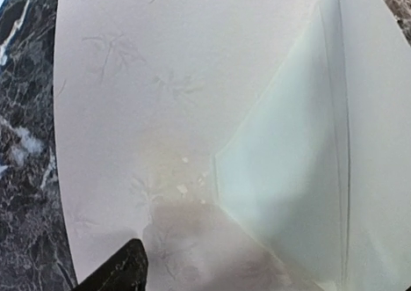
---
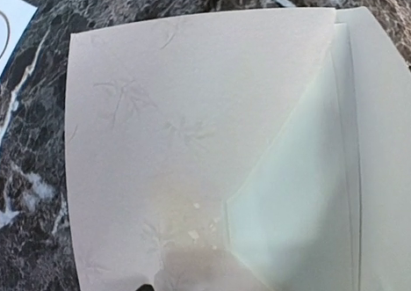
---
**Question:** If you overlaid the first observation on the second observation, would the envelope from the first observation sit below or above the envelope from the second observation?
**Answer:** above

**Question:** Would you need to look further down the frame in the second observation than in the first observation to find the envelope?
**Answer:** yes

